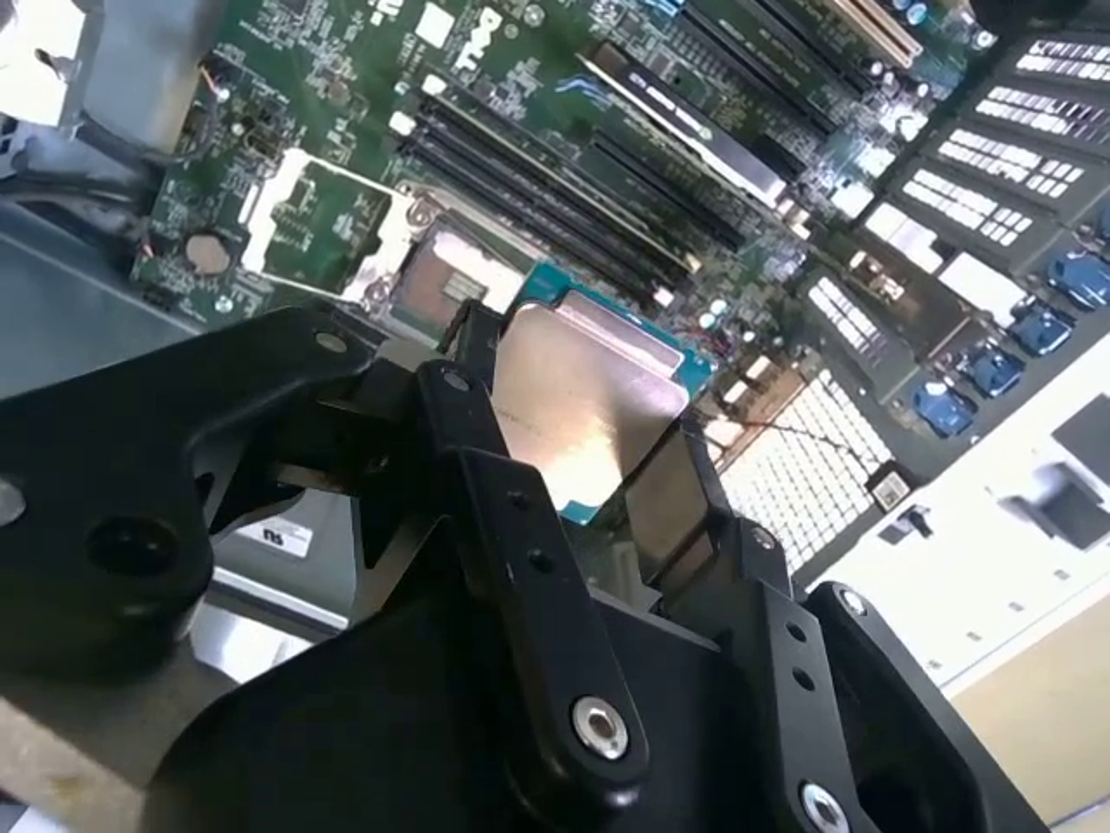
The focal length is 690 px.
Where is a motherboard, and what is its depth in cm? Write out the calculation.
Position in the image: (391, 157)
Edges: (165, 181), (873, 181)
Apparent span = 873 - 165 = 708 px
Actual span: about 33.5 cm
Depth = focal length * actual span / apparent span = 690 * 33.5 / 708 = 32.6 cm
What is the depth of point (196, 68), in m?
0.307
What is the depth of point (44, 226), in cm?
34.2
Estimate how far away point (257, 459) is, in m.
0.092
